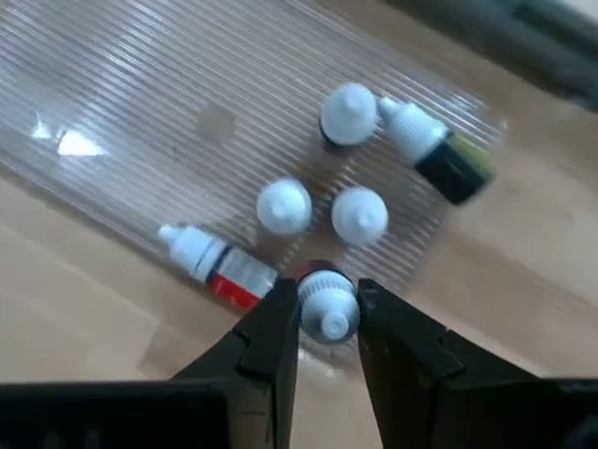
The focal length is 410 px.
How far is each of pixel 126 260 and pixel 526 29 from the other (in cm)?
18.0

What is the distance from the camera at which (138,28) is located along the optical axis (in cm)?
16.1

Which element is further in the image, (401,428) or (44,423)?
(401,428)

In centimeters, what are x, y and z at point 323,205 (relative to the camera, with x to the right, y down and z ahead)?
(1.0, -0.8, 16.4)

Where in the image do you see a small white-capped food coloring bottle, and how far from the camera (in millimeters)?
(325, 306), 92 millimeters

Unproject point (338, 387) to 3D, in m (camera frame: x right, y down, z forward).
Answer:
(0.016, 0.067, 0.167)

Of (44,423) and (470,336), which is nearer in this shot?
(44,423)

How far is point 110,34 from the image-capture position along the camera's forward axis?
161 mm

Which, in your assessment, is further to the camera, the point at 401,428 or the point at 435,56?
the point at 435,56

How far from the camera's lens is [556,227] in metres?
0.163

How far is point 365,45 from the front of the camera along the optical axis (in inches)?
6.31

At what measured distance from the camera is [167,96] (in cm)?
16.2

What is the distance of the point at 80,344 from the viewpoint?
168 millimetres

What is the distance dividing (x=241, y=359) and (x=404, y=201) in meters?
0.116

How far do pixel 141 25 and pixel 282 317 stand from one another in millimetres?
141

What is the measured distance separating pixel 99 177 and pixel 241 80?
0.071 metres

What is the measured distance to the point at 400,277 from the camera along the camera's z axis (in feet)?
0.541

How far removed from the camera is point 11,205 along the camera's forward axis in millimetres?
166
